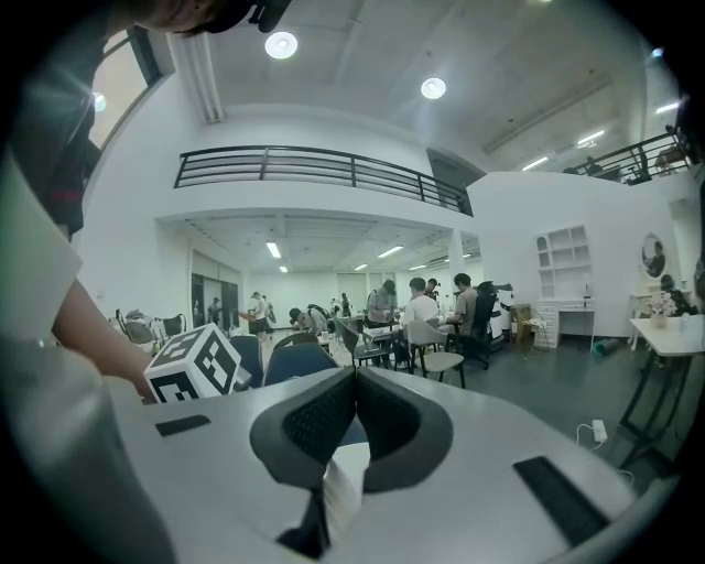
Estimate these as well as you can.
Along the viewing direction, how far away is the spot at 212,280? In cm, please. 411.3
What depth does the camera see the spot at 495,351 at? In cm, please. 231.8
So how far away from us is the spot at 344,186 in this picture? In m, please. 2.631
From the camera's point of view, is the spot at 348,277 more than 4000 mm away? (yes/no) yes
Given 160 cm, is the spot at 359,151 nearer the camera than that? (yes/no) no
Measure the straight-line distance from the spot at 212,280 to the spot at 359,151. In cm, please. 541.6
